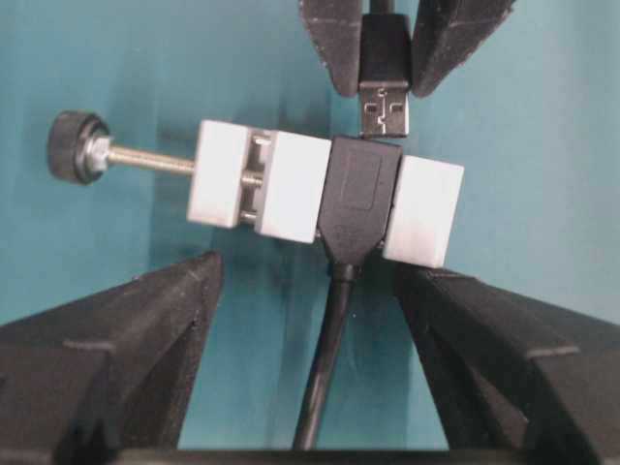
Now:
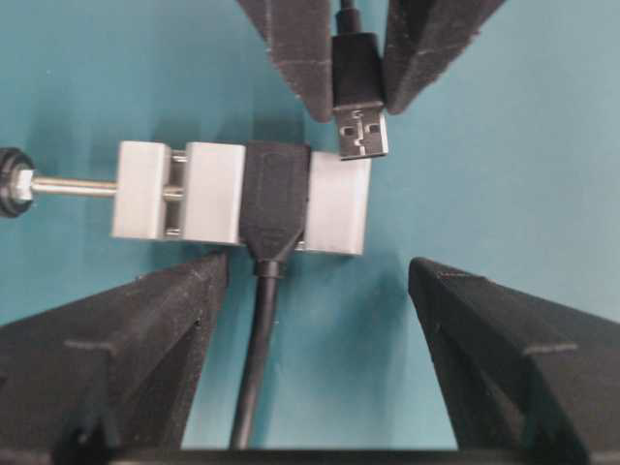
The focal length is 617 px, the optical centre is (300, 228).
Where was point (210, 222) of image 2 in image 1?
[288, 215]
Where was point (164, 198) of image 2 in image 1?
[241, 183]
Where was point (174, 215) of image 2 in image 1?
[248, 201]
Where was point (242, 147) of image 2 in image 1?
[328, 142]
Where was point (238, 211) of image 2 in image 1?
[319, 208]
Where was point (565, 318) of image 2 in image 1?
on the gripper
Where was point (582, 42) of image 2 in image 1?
out of view
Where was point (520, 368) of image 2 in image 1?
on the gripper
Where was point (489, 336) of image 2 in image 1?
on the gripper
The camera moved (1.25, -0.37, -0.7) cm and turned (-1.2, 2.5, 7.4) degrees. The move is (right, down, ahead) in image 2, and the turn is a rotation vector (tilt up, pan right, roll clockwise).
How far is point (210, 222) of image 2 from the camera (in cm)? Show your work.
In image 1: (288, 215)
Lens distortion: small
With the camera's turn undone = (288, 215) rotated by (1.2, -2.5, -7.4) degrees = (259, 205)
Disparity in x = 259 - 210 = 49 px
Pixels from centre = 259 - 300 = -41 px
Depth = (focal length * move right - pixels from centre * move ahead) / disparity = (617 * 1.25 - (-41) * (-0.7)) / 49 = (771.25 - 28.7) / 49 = 742.55 / 49 = 15.2 cm
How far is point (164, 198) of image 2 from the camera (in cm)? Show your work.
In image 1: (241, 183)
Lens distortion: small
With the camera's turn undone = (241, 183) rotated by (1.2, -2.5, -7.4) degrees = (207, 180)
Disparity in x = 207 - 164 = 43 px
Pixels from centre = 207 - 300 = -93 px
Depth = (focal length * move right - pixels from centre * move ahead) / disparity = (617 * 1.25 - (-93) * (-0.7)) / 43 = (771.25 - 65.1) / 43 = 706.15 / 43 = 16.4 cm
